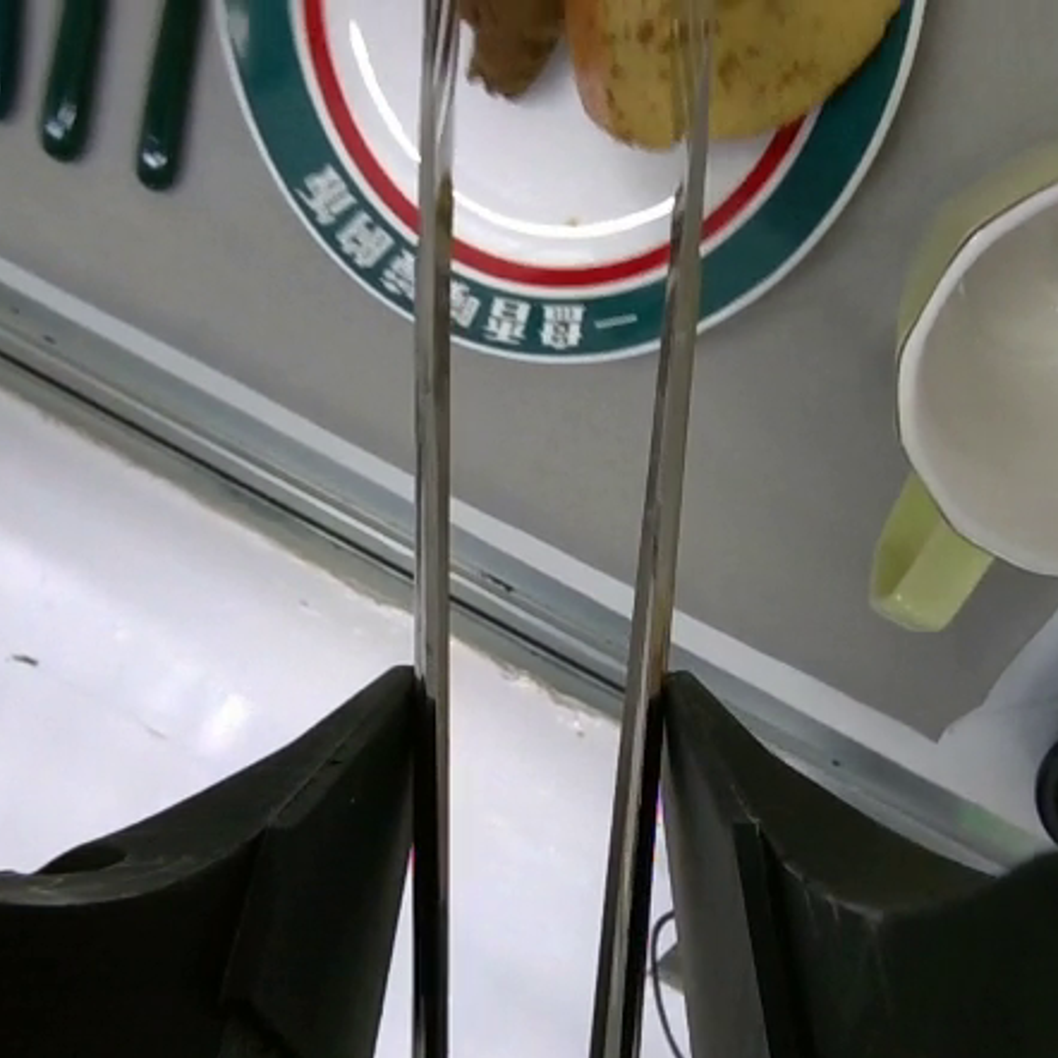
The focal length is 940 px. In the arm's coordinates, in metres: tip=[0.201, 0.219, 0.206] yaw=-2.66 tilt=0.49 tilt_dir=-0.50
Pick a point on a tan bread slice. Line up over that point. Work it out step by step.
Tan bread slice: pixel (786, 53)
Where the gripper would land: (723, 380)
Gap right in the image: about 0.016 m
Gap up in the image: about 0.093 m
Image right, in the arm's axes = (cos(yaw), sin(yaw)) = (cos(-2.66), sin(-2.66)) = (-0.886, -0.463)
Image up, in the arm's axes = (-sin(yaw), cos(yaw)) = (0.463, -0.886)
Move = gap right * image right + gap up * image up = 0.016 * (-0.886, -0.463) + 0.093 * (0.463, -0.886) = (0.029, -0.090) m
Target = tip + move = (0.201, 0.219) + (0.029, -0.090) = (0.230, 0.129) m
Distance to move = sqrt(0.029^2 + (-0.090)^2) = 0.095 m
Already lined up (within 0.02 m)? 0.095 >= 0.02, so no
